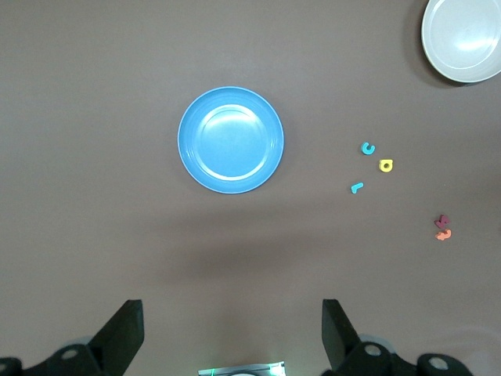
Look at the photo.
What's the blue plate @ x=230, y=136's width?
[a] 8 centimetres [b] 13 centimetres [c] 20 centimetres [d] 5 centimetres
c
